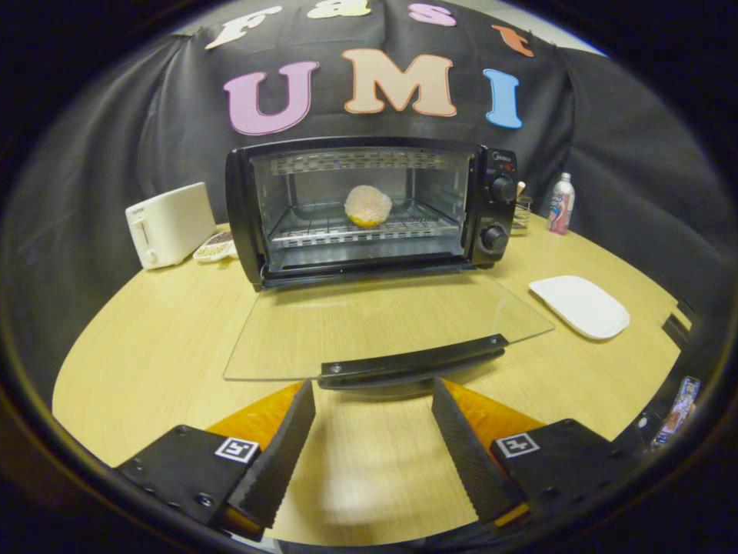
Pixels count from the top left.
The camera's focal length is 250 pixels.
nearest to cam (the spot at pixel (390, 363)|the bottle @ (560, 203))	the spot at pixel (390, 363)
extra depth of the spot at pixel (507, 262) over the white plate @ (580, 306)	150 millimeters
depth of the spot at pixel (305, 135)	597 millimeters
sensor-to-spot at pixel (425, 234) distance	347 millimeters
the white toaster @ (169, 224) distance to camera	369 millimeters
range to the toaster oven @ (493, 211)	290 millimeters
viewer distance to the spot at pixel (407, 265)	320 millimeters
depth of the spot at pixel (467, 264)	335 millimeters
